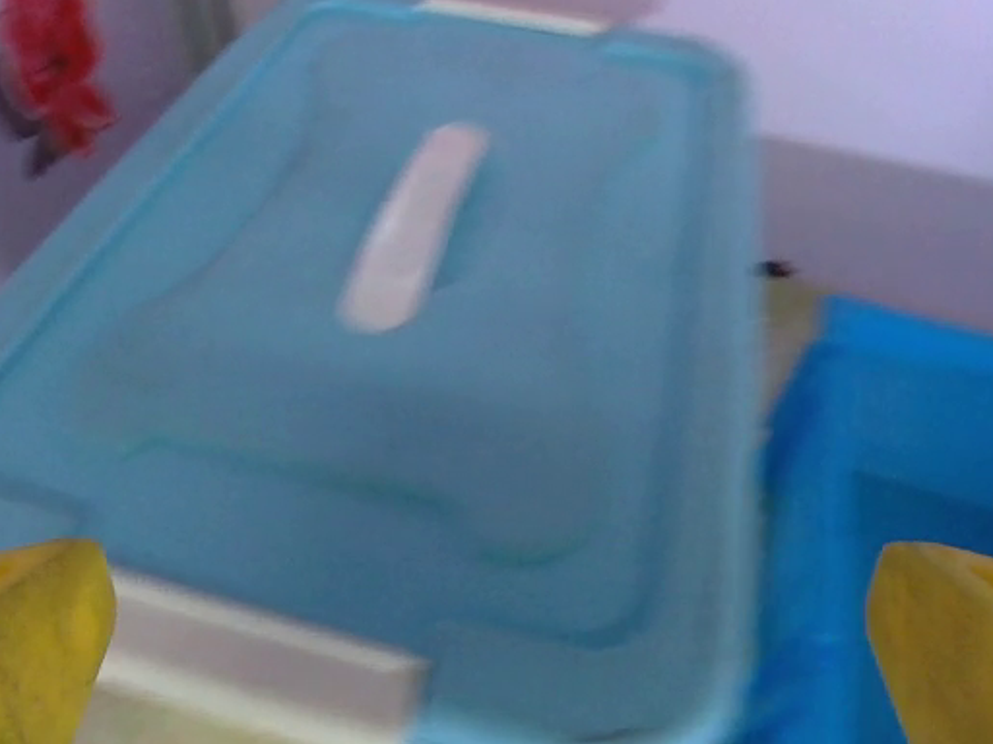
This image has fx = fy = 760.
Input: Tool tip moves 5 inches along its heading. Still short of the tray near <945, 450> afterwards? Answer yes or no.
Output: Yes
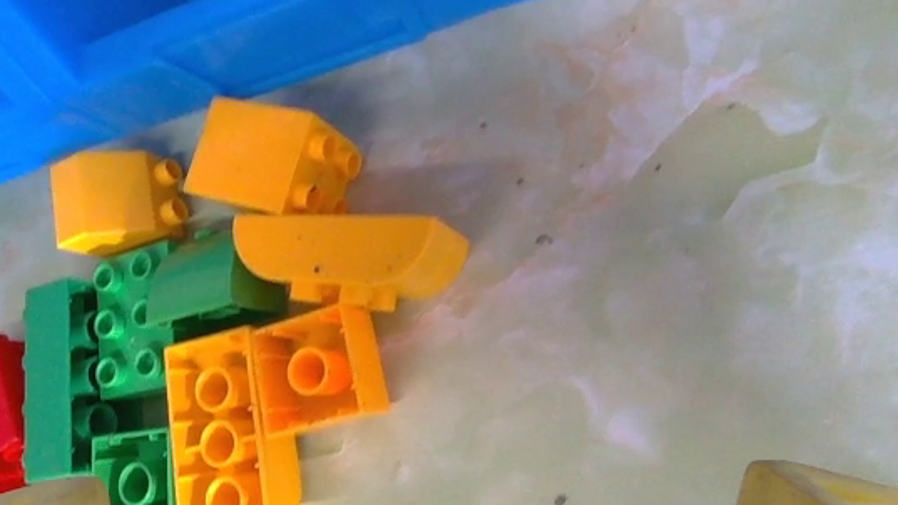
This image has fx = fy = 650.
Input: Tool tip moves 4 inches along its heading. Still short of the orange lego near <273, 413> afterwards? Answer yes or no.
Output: No
